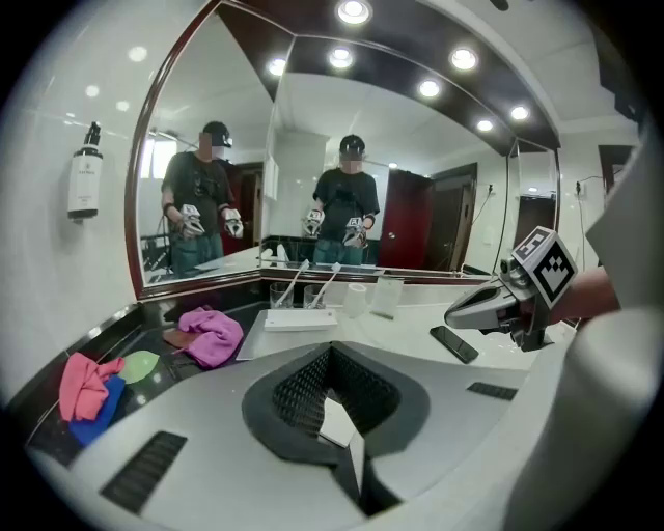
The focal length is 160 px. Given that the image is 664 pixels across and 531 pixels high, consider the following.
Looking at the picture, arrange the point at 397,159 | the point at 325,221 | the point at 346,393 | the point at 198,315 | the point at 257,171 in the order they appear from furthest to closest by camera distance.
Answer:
the point at 257,171 > the point at 397,159 > the point at 325,221 > the point at 198,315 > the point at 346,393

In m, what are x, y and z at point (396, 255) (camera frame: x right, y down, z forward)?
(0.948, -0.094, 2.045)

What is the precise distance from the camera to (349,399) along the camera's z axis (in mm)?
78

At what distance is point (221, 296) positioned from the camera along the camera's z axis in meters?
0.432

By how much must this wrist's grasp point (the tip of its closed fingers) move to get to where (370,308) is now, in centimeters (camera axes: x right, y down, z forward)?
(15.1, 11.8, 44.5)

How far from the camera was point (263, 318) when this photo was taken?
0.403 meters

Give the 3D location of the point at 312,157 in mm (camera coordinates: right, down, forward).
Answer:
(-174, -1230, 1620)

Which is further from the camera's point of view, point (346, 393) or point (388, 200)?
point (388, 200)

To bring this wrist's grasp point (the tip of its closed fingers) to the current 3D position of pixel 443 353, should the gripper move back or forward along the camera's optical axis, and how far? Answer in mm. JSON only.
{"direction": "forward", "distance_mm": 245}

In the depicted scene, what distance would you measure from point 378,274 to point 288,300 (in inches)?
13.42

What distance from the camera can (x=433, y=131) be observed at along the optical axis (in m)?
1.062

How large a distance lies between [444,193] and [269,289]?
105.47 inches

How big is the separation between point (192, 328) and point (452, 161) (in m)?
2.492

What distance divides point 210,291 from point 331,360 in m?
0.467

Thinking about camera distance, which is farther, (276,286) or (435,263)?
(435,263)

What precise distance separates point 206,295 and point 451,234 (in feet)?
9.708

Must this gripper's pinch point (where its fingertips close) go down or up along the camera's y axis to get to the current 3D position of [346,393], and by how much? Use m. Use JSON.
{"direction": "down", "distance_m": 0.029}

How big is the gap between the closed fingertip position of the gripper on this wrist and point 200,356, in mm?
344

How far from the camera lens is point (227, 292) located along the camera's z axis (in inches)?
17.56

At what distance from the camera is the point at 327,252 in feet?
4.054

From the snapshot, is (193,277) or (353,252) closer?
(193,277)

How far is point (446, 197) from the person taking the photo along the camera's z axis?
6.434 feet

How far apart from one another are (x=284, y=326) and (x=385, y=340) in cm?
28.9

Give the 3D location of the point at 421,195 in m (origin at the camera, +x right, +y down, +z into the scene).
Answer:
(1.285, -0.919, 1.861)

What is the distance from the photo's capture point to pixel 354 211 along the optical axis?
44.15 inches

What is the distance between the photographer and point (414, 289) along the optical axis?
60.8 centimetres

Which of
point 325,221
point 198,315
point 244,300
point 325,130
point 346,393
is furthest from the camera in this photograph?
point 325,130
